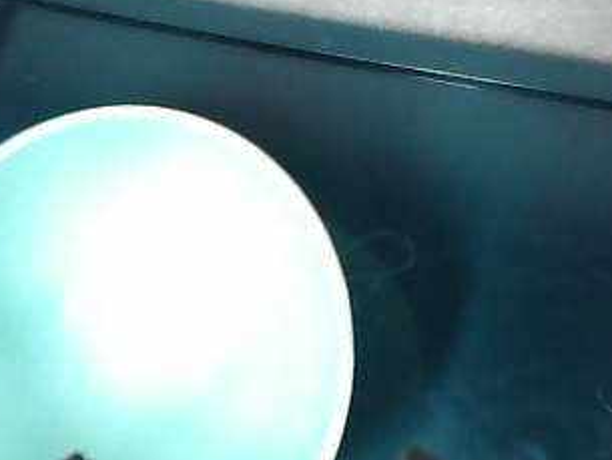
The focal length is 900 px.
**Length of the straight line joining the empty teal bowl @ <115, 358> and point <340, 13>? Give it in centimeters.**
around 12.3 cm

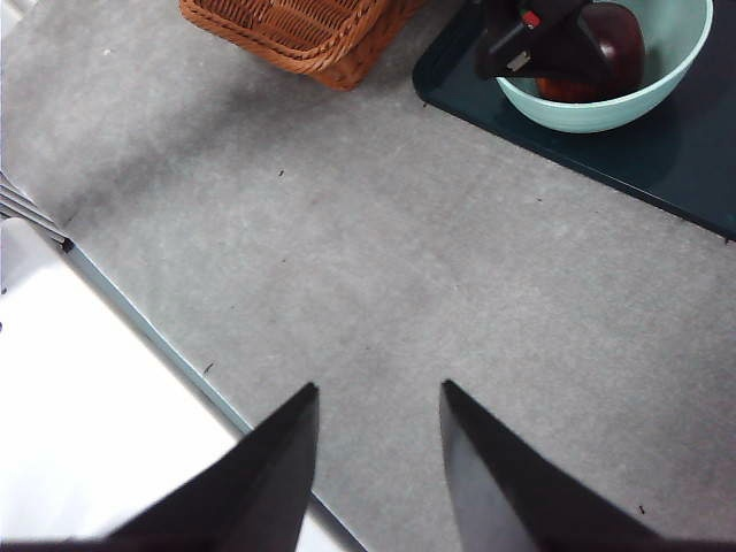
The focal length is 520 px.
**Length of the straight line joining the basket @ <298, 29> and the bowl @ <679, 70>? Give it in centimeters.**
around 31.1 cm

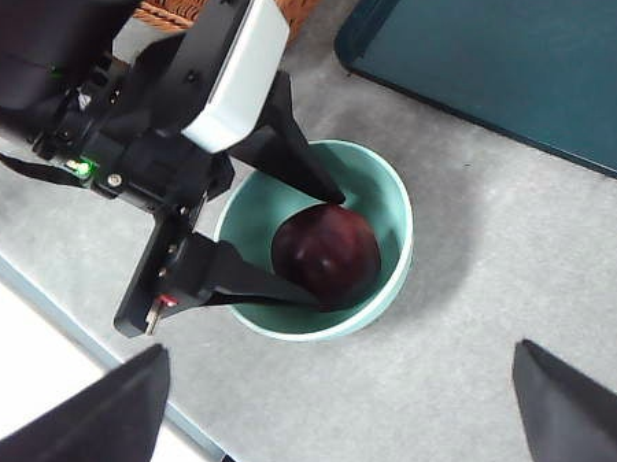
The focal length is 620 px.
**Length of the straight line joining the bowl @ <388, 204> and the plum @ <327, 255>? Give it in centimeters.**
around 6.0 cm

